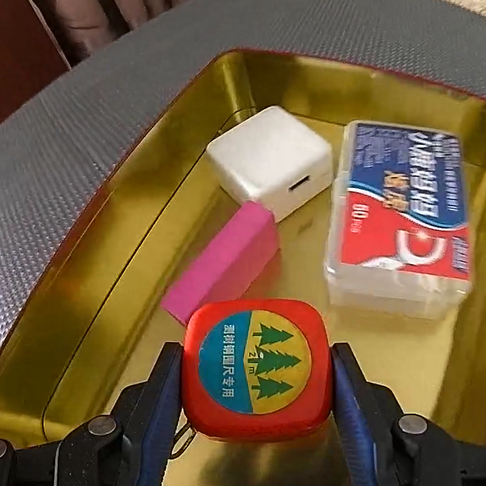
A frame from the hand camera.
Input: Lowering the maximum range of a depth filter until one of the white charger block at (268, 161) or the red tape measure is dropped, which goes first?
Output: the white charger block
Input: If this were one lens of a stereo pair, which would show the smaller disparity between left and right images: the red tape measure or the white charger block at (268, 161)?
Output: the white charger block
